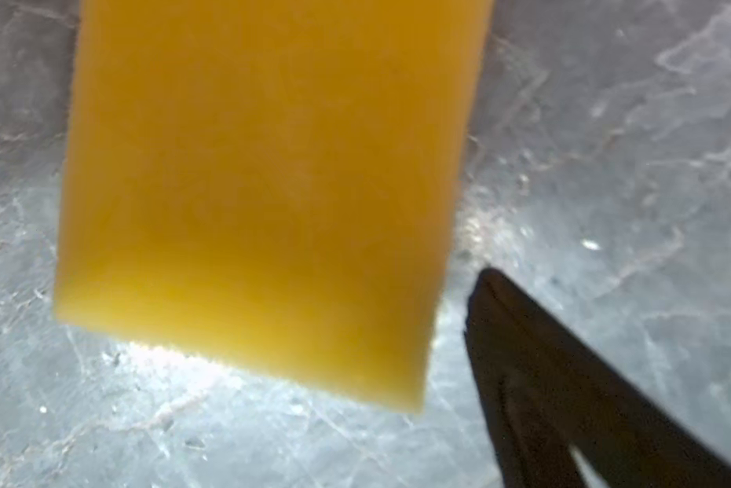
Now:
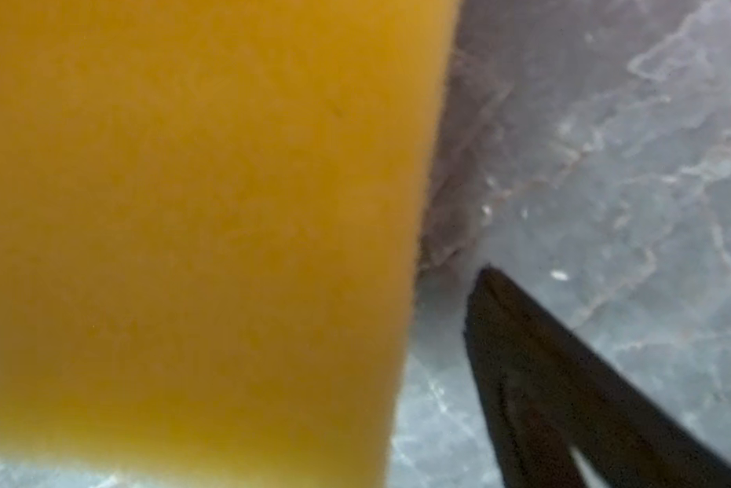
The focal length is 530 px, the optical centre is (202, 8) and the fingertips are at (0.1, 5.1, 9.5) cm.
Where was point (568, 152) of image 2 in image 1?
[599, 133]
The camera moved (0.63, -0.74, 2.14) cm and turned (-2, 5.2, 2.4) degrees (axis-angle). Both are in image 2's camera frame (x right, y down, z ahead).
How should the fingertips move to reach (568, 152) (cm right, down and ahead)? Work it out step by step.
In image 1: (599, 133)
Lens distortion: small
Without the rotation = (599, 133) rotated by (2, -5.2, -2.4) degrees = (530, 92)
Disparity in y = 92 - 152 = -60 px
Pixels from centre = 92 - 8 = 84 px
Depth = (focal length * move down - pixels from centre * move ahead) / disparity = (530 * (-0.74) - 84 * 2.14) / (-60) = (-392.2 - 179.76) / (-60) = -571.96 / (-60) = 9.5 cm
Right of the camera ≈ 6.6 cm
Down from the camera ≈ 2.4 cm
Offset = (right, down, depth) - fingertips = (6.6, 2.4, 9.5) - (0.1, 5.1, 9.5) = (6.5, -2.7, 0.0) cm
Would the fingertips close on that exact spot? no
